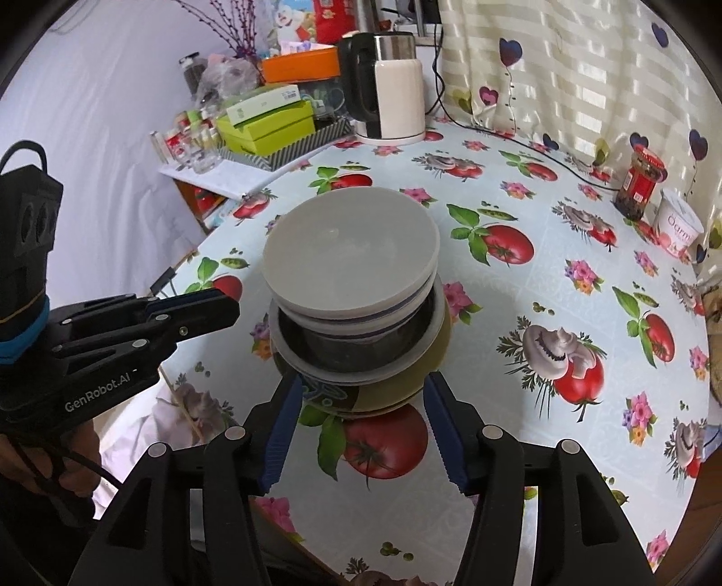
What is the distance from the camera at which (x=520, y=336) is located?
0.735ft

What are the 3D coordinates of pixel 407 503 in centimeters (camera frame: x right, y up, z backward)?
(3.4, -14.4, -16.4)

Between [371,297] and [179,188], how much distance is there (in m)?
1.13

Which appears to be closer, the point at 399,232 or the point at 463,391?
the point at 399,232

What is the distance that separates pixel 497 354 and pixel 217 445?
8.75 inches

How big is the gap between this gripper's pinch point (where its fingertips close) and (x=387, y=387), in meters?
0.06

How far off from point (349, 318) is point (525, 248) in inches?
10.18

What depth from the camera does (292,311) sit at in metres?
0.15

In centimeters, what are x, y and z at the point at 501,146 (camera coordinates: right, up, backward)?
(28.9, 32.9, -44.8)

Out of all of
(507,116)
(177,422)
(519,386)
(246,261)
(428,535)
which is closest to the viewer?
(428,535)

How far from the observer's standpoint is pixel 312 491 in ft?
0.58

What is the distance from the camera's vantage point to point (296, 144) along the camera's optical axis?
473mm

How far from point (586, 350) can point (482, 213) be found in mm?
215

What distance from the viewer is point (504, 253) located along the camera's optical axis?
282mm

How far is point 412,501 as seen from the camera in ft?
0.54

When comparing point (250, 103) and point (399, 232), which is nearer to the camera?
point (399, 232)

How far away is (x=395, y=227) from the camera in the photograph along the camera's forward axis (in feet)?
0.55

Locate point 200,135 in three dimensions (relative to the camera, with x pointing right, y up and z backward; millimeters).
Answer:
(-410, 441, -524)

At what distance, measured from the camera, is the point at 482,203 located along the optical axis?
336 mm

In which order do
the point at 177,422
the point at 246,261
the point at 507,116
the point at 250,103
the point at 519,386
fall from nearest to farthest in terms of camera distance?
the point at 519,386, the point at 177,422, the point at 246,261, the point at 250,103, the point at 507,116

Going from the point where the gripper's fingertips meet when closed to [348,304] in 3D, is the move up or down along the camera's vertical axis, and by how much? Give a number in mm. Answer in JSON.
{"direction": "up", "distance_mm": 38}

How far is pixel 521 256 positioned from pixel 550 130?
0.41 meters

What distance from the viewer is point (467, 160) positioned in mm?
414

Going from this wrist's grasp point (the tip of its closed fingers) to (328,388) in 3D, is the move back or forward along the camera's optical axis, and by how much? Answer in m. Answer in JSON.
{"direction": "forward", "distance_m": 0.064}

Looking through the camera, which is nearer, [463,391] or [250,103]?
[463,391]

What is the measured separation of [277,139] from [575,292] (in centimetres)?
57.2

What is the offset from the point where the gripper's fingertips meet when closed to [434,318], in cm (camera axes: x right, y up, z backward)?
(4.8, 2.9, -5.1)
